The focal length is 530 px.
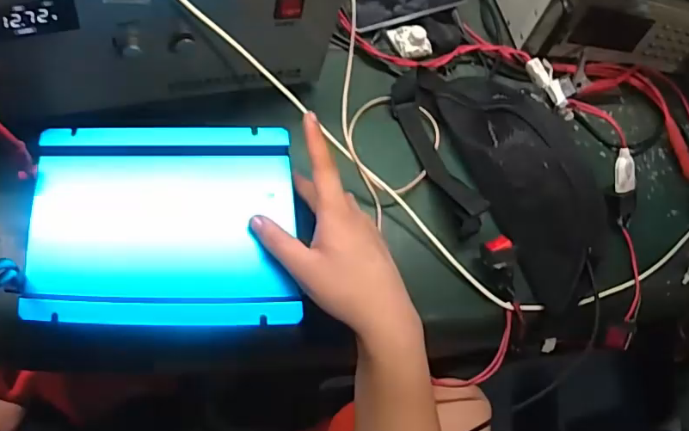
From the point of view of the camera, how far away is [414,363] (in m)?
0.383

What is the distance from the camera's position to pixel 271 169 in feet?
1.437

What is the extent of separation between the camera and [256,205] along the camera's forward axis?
1.388 ft

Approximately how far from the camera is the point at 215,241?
0.410 m

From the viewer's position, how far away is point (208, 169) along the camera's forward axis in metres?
0.429

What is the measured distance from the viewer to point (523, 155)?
21.14 inches

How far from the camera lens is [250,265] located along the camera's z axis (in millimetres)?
411

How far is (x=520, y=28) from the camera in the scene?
66.1 cm

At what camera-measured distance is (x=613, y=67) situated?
2.273ft

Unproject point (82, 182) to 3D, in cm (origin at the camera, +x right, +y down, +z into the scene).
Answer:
(-21.9, -2.4, 40.5)

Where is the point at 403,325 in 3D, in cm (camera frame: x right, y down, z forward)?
(4.5, 8.1, 38.3)
